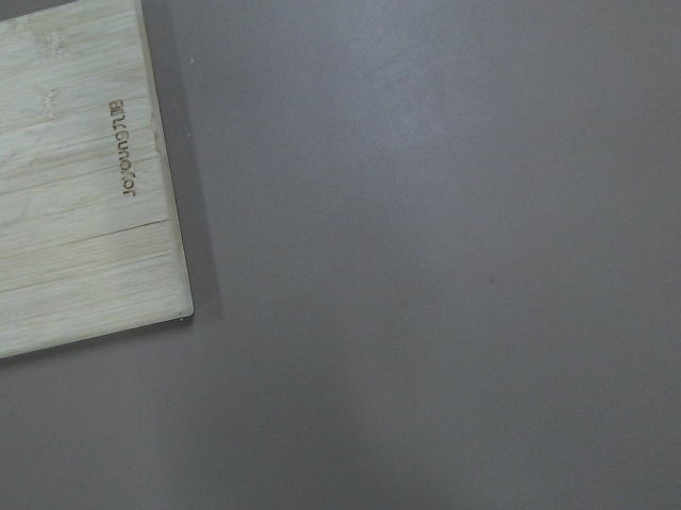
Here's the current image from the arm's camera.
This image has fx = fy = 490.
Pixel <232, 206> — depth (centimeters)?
approximately 34.5 cm
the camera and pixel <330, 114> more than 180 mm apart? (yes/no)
yes
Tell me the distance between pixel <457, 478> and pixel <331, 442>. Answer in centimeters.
approximately 8.3 cm
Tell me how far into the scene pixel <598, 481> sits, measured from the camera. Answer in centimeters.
approximately 30.5 cm
